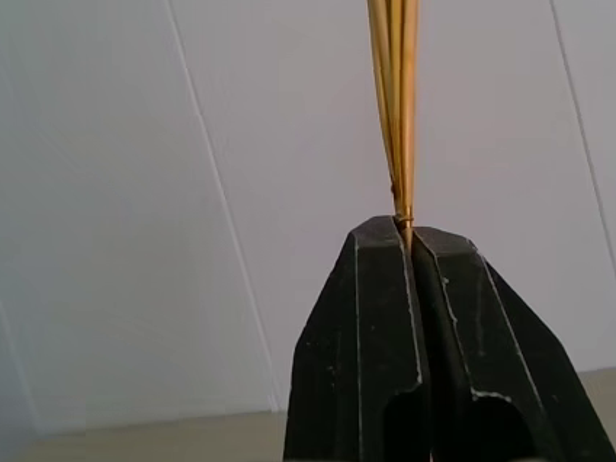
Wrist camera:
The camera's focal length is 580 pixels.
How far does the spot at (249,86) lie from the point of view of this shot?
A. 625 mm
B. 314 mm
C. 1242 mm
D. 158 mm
A.

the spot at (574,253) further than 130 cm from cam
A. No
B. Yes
A.

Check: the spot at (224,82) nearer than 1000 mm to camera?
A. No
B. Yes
B.

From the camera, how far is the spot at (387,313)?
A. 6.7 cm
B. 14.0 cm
A.

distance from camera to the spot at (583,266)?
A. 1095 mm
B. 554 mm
B.

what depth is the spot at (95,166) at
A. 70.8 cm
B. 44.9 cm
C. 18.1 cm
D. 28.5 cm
A.

